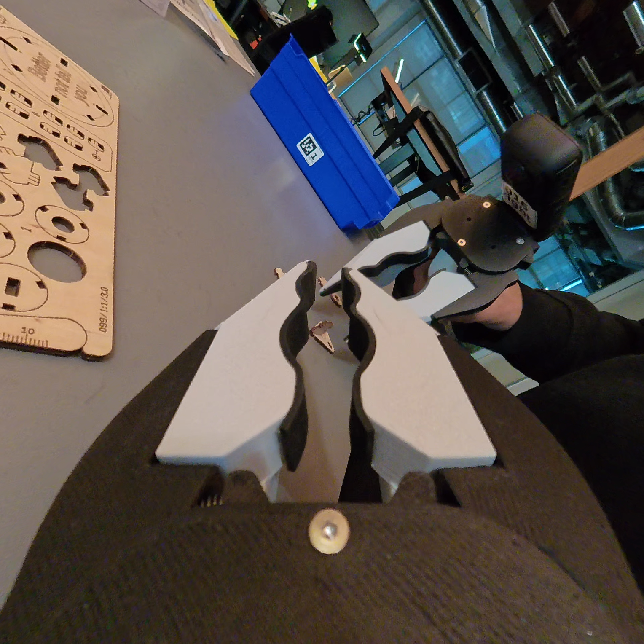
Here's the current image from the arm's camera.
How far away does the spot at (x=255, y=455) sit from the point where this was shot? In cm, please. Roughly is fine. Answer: It's about 7 cm away.
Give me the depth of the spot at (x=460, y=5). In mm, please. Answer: Roughly 4247 mm.
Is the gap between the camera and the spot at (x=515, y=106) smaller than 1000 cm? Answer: Yes.
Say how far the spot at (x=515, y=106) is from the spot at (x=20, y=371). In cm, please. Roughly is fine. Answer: The distance is about 625 cm.
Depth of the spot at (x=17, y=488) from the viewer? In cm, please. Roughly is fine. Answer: Roughly 9 cm.
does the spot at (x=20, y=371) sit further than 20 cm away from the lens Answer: No.
